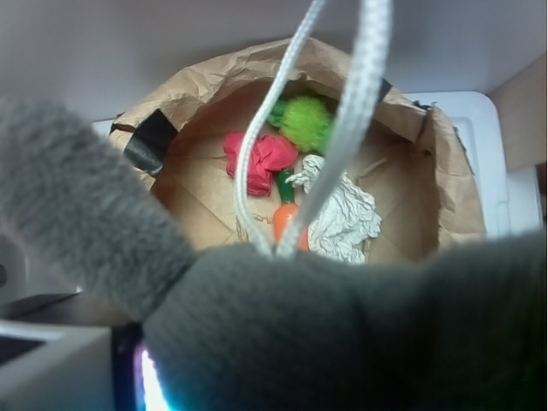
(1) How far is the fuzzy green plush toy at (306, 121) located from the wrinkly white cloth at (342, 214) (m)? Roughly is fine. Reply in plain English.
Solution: distance from the fuzzy green plush toy at (306, 121) to the wrinkly white cloth at (342, 214) is roughly 0.09 metres
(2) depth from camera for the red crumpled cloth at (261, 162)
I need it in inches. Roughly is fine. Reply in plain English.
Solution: The red crumpled cloth at (261, 162) is at a depth of 9 inches.
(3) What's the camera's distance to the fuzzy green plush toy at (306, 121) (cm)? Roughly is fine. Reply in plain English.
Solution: The camera is separated from the fuzzy green plush toy at (306, 121) by 24 centimetres.
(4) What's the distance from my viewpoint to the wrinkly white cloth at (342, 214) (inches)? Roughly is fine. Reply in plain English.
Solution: Looking through the camera, the wrinkly white cloth at (342, 214) is about 10 inches away.
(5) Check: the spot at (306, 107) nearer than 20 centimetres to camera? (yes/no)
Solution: No.
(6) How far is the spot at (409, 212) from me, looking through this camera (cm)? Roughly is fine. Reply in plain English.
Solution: Looking through the camera, the spot at (409, 212) is about 25 centimetres away.
